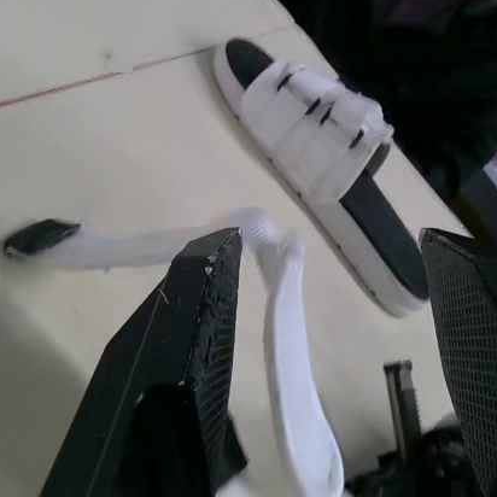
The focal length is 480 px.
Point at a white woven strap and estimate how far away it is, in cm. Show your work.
Position in the image: (320, 129)
Endpoints: (257, 77), (362, 168)
Span in pixels = √((362 − 257)² + (168 − 77)²) = 139 px
Physical span ≈ 10.8 cm
Depth = focal length × physical span / span in pixels = 480 × 10.8 / 139 = 37.3 cm
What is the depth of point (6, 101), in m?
0.228
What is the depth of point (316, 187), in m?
0.372
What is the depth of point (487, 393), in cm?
7.0
